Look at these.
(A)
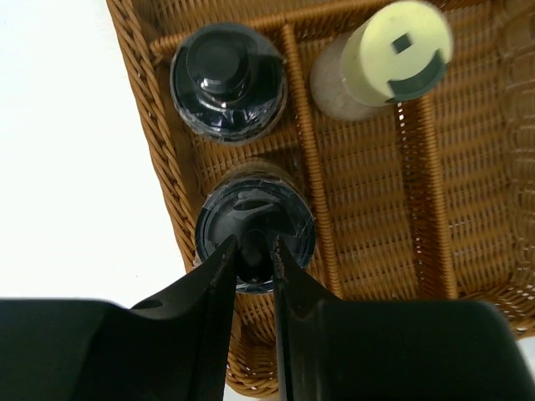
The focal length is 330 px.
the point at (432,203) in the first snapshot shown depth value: 24 cm
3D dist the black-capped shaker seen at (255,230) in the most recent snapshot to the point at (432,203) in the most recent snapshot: 15 cm
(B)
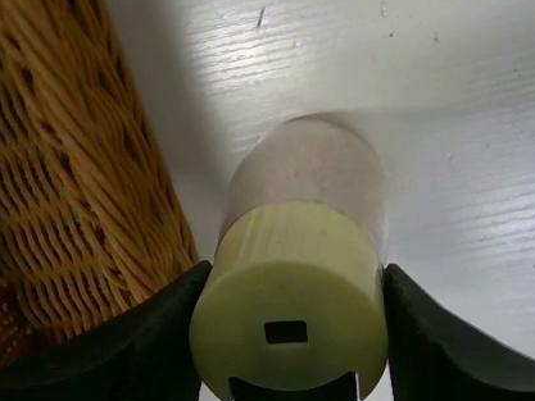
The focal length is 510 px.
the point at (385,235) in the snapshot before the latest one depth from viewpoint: 29 cm
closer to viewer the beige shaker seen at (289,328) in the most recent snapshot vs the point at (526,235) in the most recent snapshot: the beige shaker seen at (289,328) in the most recent snapshot
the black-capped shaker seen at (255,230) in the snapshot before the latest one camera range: 16 cm
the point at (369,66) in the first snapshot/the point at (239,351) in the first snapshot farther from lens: the point at (239,351) in the first snapshot
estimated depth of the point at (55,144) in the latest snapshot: 16 cm
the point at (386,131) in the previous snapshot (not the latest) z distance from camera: 27 cm
